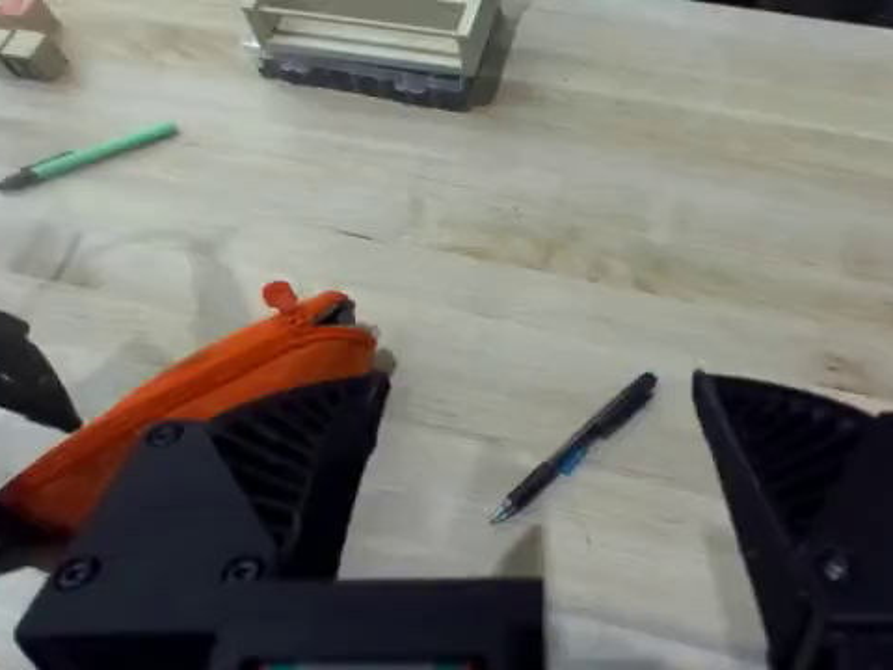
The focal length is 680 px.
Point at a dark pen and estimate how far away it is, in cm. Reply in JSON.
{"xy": [581, 443], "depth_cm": 44.4}
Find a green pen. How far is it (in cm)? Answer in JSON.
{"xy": [92, 153], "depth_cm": 55.8}
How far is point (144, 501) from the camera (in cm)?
12.2
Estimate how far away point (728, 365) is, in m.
0.474
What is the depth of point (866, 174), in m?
0.543
